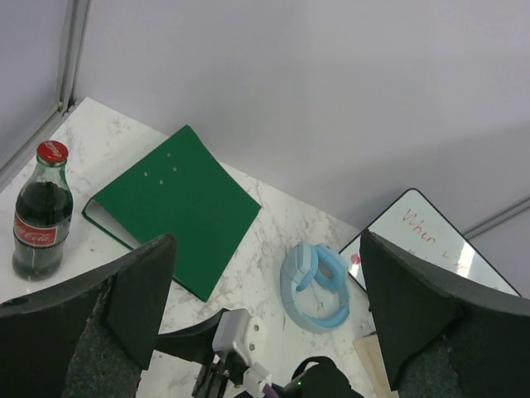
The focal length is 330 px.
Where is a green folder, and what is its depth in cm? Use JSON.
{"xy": [177, 192], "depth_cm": 68.9}
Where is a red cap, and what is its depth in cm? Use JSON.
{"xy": [50, 151], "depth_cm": 33.8}
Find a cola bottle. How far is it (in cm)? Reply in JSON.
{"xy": [45, 203], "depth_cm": 38.0}
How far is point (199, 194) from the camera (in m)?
0.733
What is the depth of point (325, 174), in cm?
91.1
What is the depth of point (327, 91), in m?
0.728
